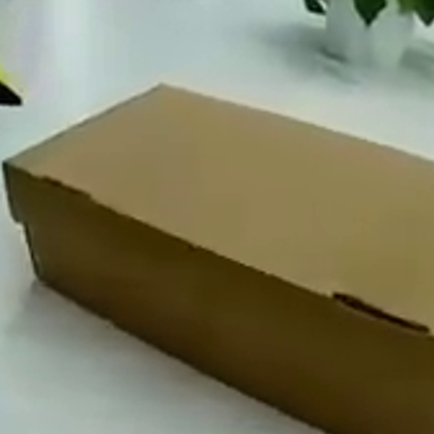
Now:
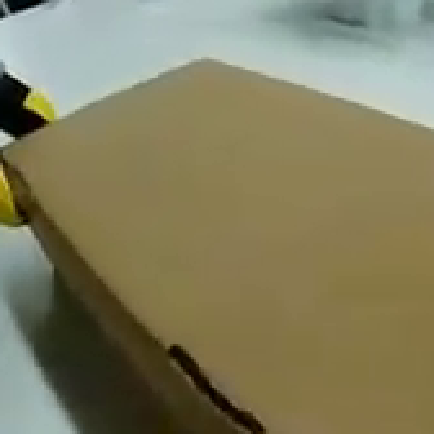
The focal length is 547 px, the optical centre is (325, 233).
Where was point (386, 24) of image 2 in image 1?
[366, 64]
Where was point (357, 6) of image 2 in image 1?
[340, 43]
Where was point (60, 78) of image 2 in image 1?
[78, 47]
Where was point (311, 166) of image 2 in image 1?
[113, 146]
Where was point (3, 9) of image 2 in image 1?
out of view
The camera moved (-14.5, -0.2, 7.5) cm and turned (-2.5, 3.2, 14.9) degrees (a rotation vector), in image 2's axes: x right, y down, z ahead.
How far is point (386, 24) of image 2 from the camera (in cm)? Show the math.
Same point in image 1: (366, 64)
Lens distortion: too large to triangulate
Depth ≈ 71.3 cm
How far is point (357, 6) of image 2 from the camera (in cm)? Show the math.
Same point in image 1: (340, 43)
Lens distortion: too large to triangulate
Depth ≈ 71.3 cm
